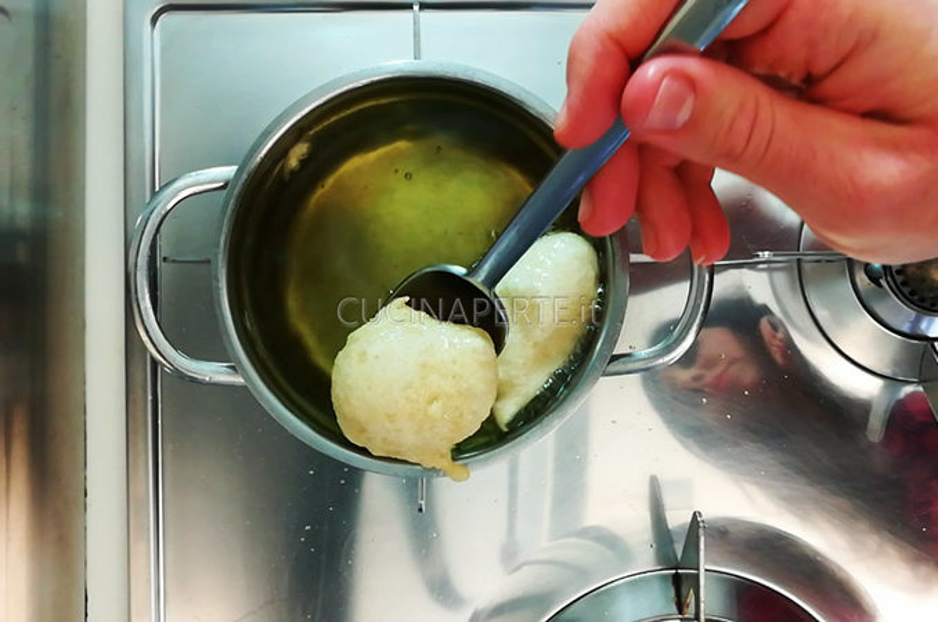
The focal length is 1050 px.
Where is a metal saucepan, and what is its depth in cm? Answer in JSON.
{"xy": [371, 235], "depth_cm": 44.9}
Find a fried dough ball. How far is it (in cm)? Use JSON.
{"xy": [544, 315], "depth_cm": 43.1}
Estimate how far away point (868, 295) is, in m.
0.461
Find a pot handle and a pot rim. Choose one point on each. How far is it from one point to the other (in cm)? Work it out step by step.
Pot handle: at (147, 277), depth ≈ 40.1 cm
Pot rim: at (242, 355), depth ≈ 39.7 cm
Offset in the image plane ≈ 4.8 cm
Depth offset = 40.1 - 39.7 = 0.4 cm
Distance = √(offset in the image plane² + depth offset²) = √(4.8² + 0.4²) = 4.8 cm
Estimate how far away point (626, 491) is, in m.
0.464
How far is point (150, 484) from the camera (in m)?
0.456
